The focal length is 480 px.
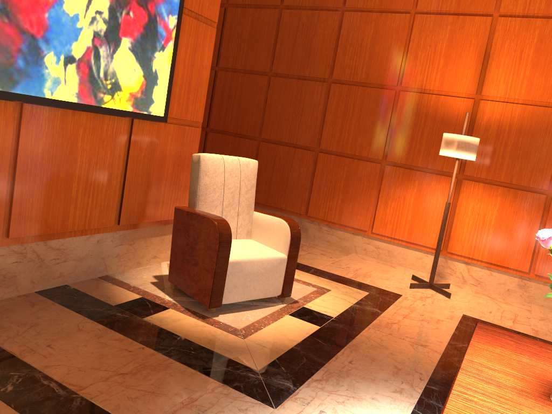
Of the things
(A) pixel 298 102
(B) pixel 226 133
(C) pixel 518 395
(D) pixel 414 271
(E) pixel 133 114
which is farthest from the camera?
(B) pixel 226 133

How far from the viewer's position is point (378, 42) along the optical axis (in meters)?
5.18

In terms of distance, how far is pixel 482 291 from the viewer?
15.4 feet

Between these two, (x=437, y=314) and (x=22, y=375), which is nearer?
(x=22, y=375)

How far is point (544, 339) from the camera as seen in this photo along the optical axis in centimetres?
363

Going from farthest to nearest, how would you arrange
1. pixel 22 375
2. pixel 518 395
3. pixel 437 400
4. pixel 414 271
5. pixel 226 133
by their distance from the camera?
pixel 226 133 → pixel 414 271 → pixel 437 400 → pixel 22 375 → pixel 518 395

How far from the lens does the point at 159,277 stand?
3530 mm

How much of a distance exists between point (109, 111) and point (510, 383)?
2549 mm

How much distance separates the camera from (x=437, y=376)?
2701 mm

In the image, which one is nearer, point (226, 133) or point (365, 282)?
point (365, 282)

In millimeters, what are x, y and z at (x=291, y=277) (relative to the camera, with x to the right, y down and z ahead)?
(111, 649, 3446)

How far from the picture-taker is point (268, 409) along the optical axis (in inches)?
82.6

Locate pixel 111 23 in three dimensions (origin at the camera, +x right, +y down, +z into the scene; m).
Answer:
(-0.99, -0.99, 2.87)

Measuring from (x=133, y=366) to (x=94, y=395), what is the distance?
0.29m

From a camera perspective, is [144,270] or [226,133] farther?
[226,133]

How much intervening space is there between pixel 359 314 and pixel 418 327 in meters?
0.43

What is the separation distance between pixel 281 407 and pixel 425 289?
267 centimetres

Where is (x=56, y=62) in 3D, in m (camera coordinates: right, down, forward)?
(-1.20, -0.68, 2.61)

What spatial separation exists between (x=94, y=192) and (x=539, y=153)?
3914 mm

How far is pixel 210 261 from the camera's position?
118 inches

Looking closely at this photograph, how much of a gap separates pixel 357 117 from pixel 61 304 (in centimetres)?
363

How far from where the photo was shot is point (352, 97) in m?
5.33

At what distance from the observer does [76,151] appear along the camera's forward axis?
2.91 meters
